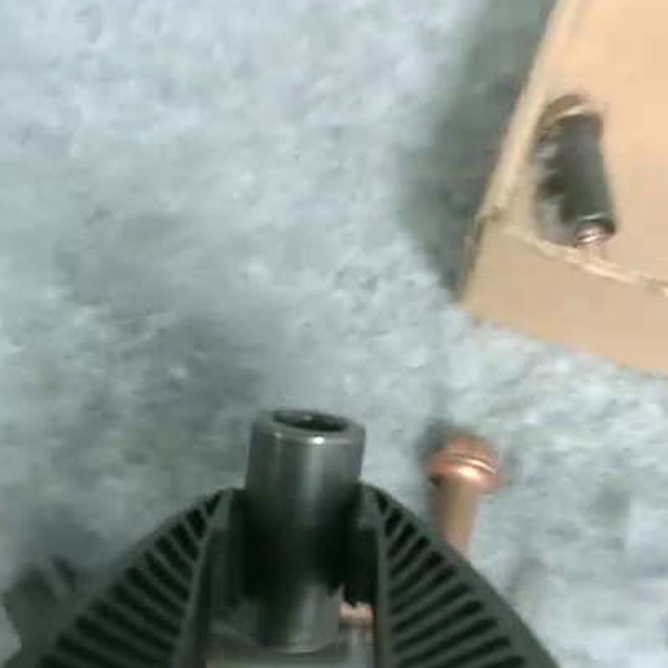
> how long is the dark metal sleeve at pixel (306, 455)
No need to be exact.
About 0.04 m
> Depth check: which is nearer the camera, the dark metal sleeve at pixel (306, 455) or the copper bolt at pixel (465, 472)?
The dark metal sleeve
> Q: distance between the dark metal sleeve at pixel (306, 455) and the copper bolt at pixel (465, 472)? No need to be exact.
About 0.09 m
